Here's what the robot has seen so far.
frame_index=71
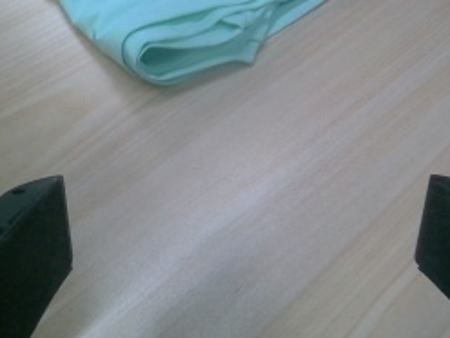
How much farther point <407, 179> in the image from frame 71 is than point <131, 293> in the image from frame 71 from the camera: 1 in.
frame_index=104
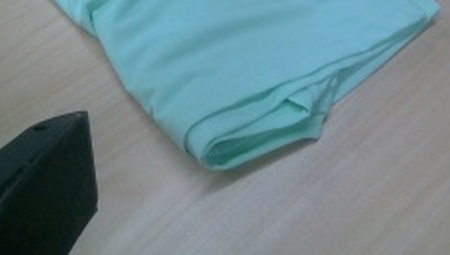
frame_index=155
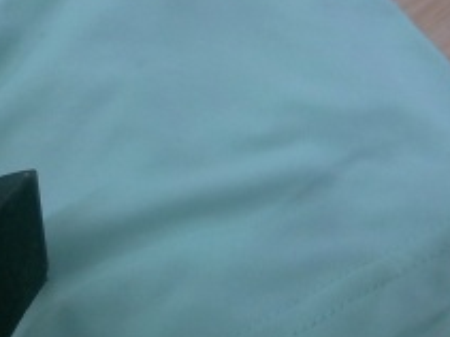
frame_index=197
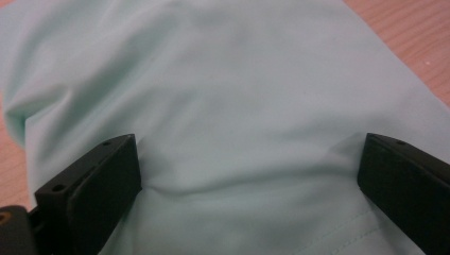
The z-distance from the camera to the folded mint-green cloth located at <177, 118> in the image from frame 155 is 5 in.
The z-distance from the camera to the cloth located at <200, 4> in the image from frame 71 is 8 in.
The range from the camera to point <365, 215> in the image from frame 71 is 7 in.
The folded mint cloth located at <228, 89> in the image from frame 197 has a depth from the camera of 5 in.
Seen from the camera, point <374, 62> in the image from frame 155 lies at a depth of 6 in.
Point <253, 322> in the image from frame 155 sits 4 in from the camera.
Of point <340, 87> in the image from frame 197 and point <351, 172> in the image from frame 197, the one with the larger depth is point <340, 87> in the image from frame 197.
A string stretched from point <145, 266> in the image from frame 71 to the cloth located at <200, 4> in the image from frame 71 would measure 5 in.
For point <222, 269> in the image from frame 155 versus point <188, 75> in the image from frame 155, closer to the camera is point <222, 269> in the image from frame 155.
